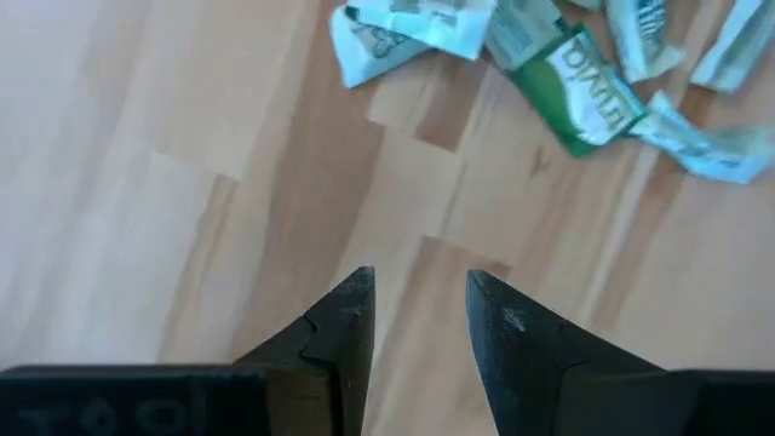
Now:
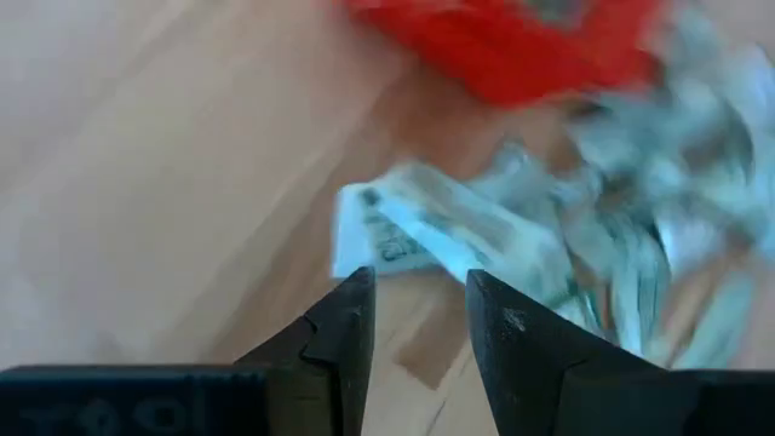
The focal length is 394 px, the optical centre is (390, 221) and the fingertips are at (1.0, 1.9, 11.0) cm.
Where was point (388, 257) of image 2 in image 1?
[380, 54]
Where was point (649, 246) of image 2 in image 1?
out of view
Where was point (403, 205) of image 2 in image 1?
[379, 4]
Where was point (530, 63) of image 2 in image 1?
out of view
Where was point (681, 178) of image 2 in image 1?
out of view
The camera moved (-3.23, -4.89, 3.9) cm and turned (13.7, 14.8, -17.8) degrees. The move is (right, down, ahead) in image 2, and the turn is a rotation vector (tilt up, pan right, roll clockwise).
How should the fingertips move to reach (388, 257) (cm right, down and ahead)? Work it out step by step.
Same point in image 1: (380, 54)
Lens distortion: small
Without the rotation = (380, 54) rotated by (-13.7, -14.8, 17.8) degrees = (317, 142)
Parallax in y = 142 − 257 = -115 px
Pixels from centre = 142 − 221 = -79 px
Depth = (focal length × move down − pixels from centre × move ahead) ÷ parallax = (394 × (-4.89) − (-79) × 3.9) ÷ (-115) = (-1926.66 − (-308.1)) ÷ (-115) = -1618.56 ÷ (-115) = 14.1 cm
Right of the camera = (x − centre x) × depth ÷ focal length = (388 − 390) × 14.1 ÷ 394 = -0.1 cm
Down from the camera = (y − centre y) × depth ÷ focal length = (257 − 221) × 14.1 ÷ 394 = 1.3 cm
From the fingertips = (right, down, depth) − fingertips = (-0.1, 1.3, 14.1) − (1.0, 1.9, 11.0) = (-1.1, -0.6, 3.1) cm
Between the fingers? no
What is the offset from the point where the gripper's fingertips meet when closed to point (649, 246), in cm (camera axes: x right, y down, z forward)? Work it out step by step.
Same point in image 1: out of view, so can't triangulate
Depth ≈ 16.9 cm
Right of the camera ≈ 11.3 cm
Down from the camera ≈ 1.1 cm
From the fingertips = (right, down, depth) − fingertips = (11.3, 1.1, 16.9) − (1.0, 1.9, 11.0) = (10.3, -0.8, 5.9) cm
Between the fingers? no
